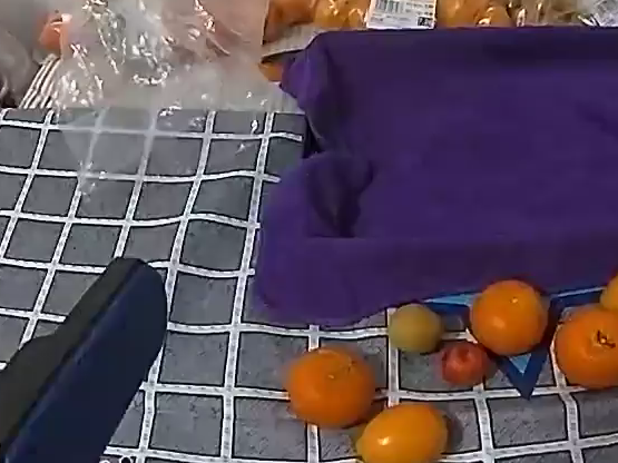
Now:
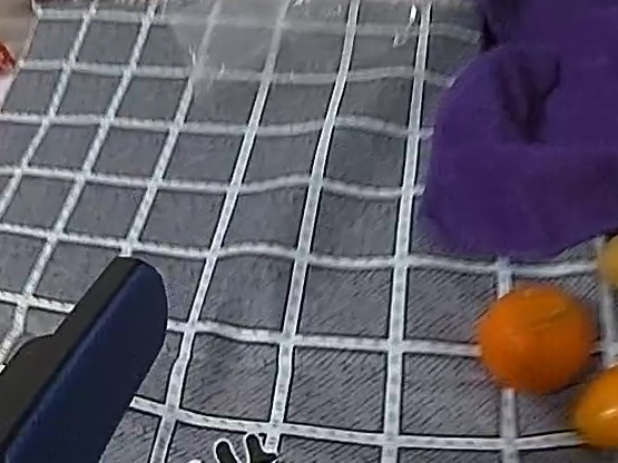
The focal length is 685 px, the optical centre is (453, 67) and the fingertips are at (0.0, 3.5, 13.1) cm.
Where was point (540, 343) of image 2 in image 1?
[329, 391]
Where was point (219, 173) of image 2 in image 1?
[102, 258]
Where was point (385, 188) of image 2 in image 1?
[227, 270]
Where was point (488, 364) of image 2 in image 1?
[294, 406]
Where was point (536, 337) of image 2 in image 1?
[326, 386]
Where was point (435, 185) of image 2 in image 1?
[264, 268]
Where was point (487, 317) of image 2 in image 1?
[293, 371]
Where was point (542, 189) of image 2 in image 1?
[349, 271]
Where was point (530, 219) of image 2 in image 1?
[339, 294]
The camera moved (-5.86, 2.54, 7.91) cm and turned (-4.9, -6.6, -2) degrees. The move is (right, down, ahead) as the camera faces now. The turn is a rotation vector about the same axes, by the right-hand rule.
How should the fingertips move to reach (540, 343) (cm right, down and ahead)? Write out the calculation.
In image 1: (329, 391)
Lens distortion: too large to triangulate
Depth by eye ≈ 22.3 cm
Right of the camera ≈ 3.0 cm
Down from the camera ≈ 9.6 cm
From the fingertips = (right, down, depth) - fingertips = (3.0, 9.6, 22.3) - (0.0, 3.5, 13.1) = (3.0, 6.1, 9.2) cm
Between the fingers? no
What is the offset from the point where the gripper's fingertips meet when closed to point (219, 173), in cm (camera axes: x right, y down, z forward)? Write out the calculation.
In image 1: (102, 258)
Lens distortion: too large to triangulate
Depth by eye ≈ 31.7 cm
Right of the camera ≈ -11.4 cm
Down from the camera ≈ 5.1 cm
From the fingertips = (right, down, depth) - fingertips = (-11.4, 5.1, 31.7) - (0.0, 3.5, 13.1) = (-11.4, 1.6, 18.6) cm
Between the fingers? no
